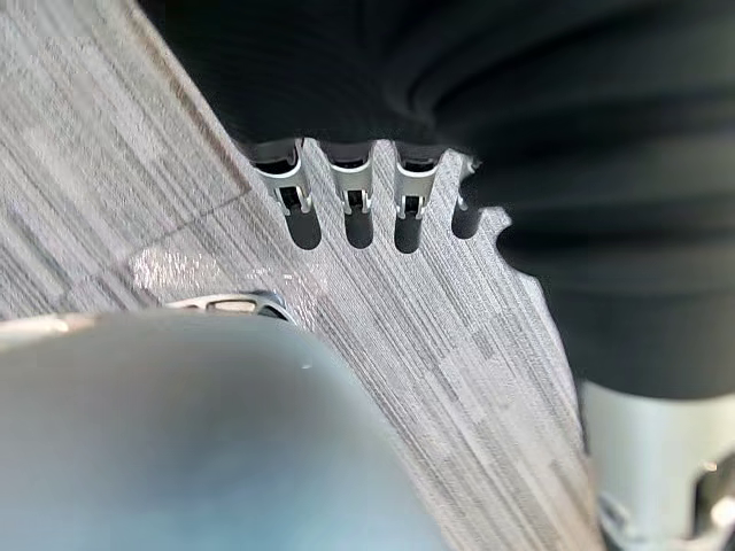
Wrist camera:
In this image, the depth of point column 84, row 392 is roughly 13.2 cm.
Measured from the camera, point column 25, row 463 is 10.7 cm away.
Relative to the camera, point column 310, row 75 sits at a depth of 6.6 cm.
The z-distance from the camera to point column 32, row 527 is 9.5 cm.
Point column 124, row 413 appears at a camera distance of 12.8 cm.
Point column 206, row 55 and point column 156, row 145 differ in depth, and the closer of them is point column 206, row 55.
